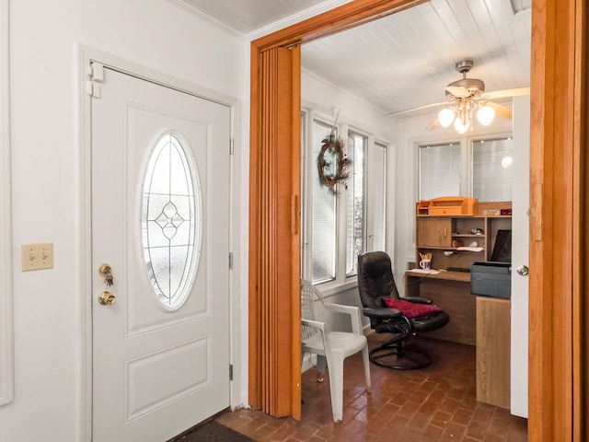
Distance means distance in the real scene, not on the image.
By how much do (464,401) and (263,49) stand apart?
2872mm

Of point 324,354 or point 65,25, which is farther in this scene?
point 324,354

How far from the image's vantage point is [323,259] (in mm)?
3793

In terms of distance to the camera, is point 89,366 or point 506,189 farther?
point 506,189

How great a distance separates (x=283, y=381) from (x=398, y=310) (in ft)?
4.39

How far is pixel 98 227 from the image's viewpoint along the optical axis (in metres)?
1.91

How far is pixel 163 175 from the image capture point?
2.21m

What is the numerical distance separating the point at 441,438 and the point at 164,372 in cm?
172

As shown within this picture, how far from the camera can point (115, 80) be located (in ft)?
6.43

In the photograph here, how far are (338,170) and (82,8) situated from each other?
96.9 inches

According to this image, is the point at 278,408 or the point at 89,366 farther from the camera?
the point at 278,408

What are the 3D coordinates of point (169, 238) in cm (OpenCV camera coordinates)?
(-72, 10, 225)

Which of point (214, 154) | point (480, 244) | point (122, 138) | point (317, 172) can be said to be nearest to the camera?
point (122, 138)

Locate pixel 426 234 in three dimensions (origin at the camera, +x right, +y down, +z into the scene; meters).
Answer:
(1.54, 0.16, 4.52)

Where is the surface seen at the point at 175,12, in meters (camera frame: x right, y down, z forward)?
(-0.69, -1.20, 2.24)

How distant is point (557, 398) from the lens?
155 centimetres

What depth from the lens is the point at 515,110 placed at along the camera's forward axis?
8.39ft

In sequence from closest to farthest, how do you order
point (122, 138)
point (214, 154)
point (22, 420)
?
point (22, 420) → point (122, 138) → point (214, 154)

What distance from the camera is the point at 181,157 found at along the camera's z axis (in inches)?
90.7

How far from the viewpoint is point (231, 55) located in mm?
2607

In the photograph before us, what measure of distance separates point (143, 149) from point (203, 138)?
0.43 meters

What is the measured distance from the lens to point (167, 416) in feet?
7.33

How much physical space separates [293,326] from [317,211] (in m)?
1.38
